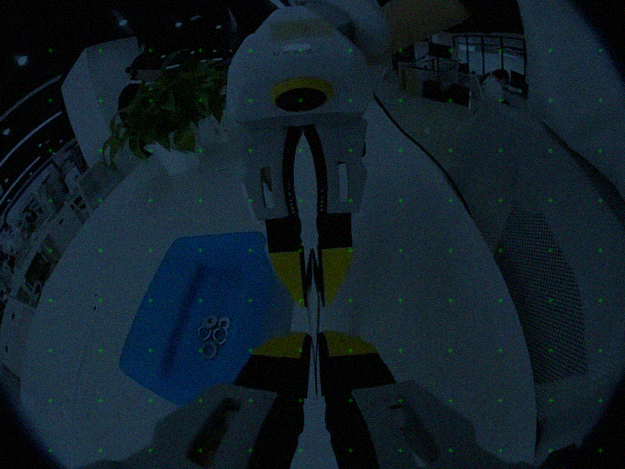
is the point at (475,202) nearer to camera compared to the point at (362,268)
No.

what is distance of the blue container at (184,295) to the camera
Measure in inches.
About 8.6 inches.

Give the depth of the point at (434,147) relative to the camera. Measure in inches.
About 89.7 inches.

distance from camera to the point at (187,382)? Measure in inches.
About 5.7 inches.

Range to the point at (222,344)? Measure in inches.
About 6.9 inches.

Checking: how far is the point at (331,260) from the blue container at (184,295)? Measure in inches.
About 7.4 inches.

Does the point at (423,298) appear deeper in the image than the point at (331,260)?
Yes.

